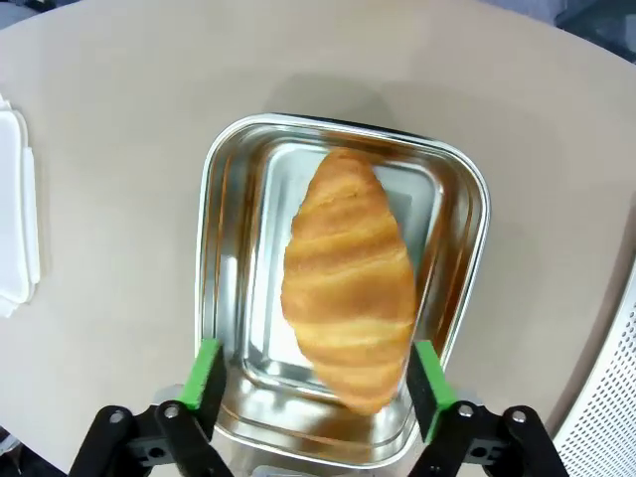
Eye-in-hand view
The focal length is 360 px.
Any idea how far pixel (522, 230) is from the croissant at (350, 294)? Answer in mm.
113 mm
Please compare the croissant at (350, 294) and pixel (252, 441) and say which is nearer to the camera.
the croissant at (350, 294)
What's the z-distance of pixel (540, 231) from the camera? Answer in mm.
189 mm
Given 70 mm, is pixel (559, 105) nearer the camera than that?
no
Is it the case that pixel (280, 333) lies farther from the camera than pixel (386, 225)?
yes
When you look at this photo, can you tell me which of the two, pixel (522, 230) or pixel (89, 443), is positioned farther away from the camera that took it?
pixel (522, 230)
how far is pixel (89, 443) from pixel (280, 333) in real life
Answer in mm.
163 mm
Estimate the true distance between pixel (559, 105) and pixel (386, 225). Answer in mm.
131 mm
